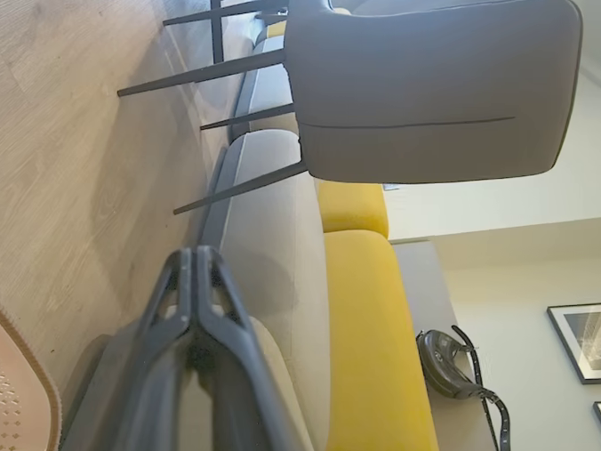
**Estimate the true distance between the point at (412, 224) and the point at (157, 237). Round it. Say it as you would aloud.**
One hundred eighty-nine centimetres

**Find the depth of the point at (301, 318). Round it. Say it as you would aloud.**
One hundred twelve centimetres

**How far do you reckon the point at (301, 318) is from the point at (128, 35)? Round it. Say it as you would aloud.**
Eighty-six centimetres

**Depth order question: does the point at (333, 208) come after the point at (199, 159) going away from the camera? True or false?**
True

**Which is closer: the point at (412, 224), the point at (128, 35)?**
The point at (128, 35)

